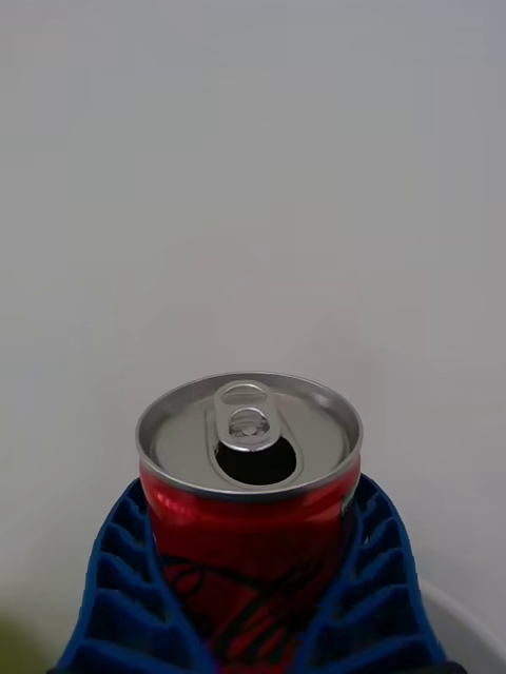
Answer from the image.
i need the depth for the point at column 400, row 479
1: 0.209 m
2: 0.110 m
1
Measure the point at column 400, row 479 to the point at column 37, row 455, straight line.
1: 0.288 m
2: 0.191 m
2
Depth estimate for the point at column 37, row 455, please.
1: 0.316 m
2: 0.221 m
2
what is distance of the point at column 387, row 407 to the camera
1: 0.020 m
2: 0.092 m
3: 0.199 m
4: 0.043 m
3
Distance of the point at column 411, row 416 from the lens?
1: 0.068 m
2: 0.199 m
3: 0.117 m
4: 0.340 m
2
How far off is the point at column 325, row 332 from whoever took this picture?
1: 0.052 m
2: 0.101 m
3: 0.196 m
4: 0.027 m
3
